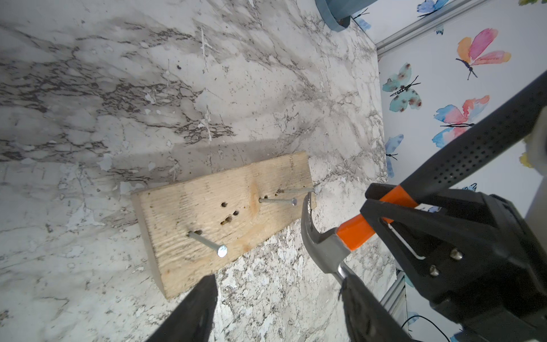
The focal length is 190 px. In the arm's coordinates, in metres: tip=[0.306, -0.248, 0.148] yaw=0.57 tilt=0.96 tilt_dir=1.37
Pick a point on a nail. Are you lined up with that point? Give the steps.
Nail: pixel (291, 201)
Going straight down, the gripper lands at: (199, 252)
Gap right in the image ~ 0.077 m
Gap up in the image ~ 0.041 m
Image right, in the arm's axes = (cos(yaw), sin(yaw)) = (cos(0.57), sin(0.57)) = (0.842, 0.540)
Image up, in the arm's axes = (-sin(yaw), cos(yaw)) = (-0.540, 0.842)
Move = gap right * image right + gap up * image up = 0.077 * (0.842, 0.540) + 0.041 * (-0.540, 0.842) = (0.043, 0.076) m
New position = tip + move = (0.306, -0.248) + (0.043, 0.076) = (0.349, -0.172) m
Length of the move = sqrt(0.043**2 + 0.076**2) = 0.087 m
Lined up (within 0.02 m)? 0.087 >= 0.02, so no
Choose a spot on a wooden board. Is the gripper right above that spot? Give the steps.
Wooden board: pixel (179, 208)
Going straight down, the gripper lands at: (199, 252)
Gap right in the image ~ -0.018 m
Gap up in the image ~ 0.034 m
Image right, in the arm's axes = (cos(yaw), sin(yaw)) = (cos(0.57), sin(0.57)) = (0.842, 0.540)
Image up, in the arm's axes = (-sin(yaw), cos(yaw)) = (-0.540, 0.842)
Move = gap right * image right + gap up * image up = -0.018 * (0.842, 0.540) + 0.034 * (-0.540, 0.842) = (-0.034, 0.019) m
New position = tip + move = (0.306, -0.248) + (-0.034, 0.019) = (0.272, -0.229) m
Length of the move = sqrt((-0.034)**2 + 0.019**2) = 0.039 m
Lined up (within 0.02 m)? 0.039 >= 0.02, so no
